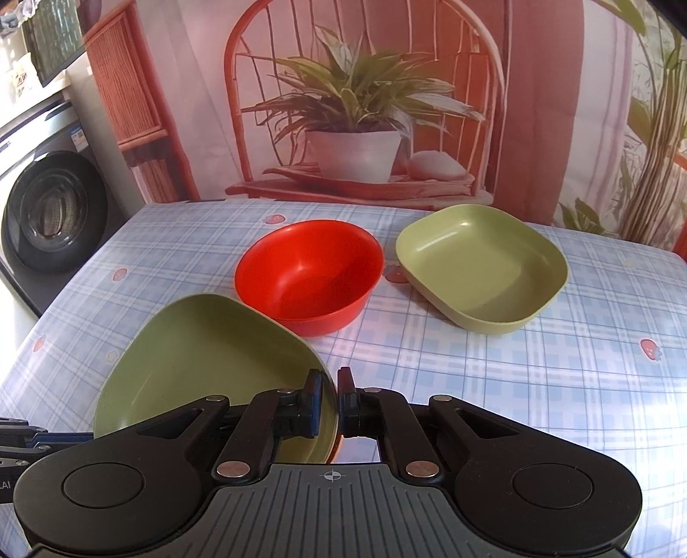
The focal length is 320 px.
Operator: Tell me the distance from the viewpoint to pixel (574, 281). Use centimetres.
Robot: 25.9
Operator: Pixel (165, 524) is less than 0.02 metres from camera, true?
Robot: no
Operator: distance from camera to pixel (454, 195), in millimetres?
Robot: 461
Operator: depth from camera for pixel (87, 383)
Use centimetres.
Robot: 25.3
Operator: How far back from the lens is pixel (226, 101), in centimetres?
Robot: 42.7
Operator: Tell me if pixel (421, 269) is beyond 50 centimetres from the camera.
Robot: no
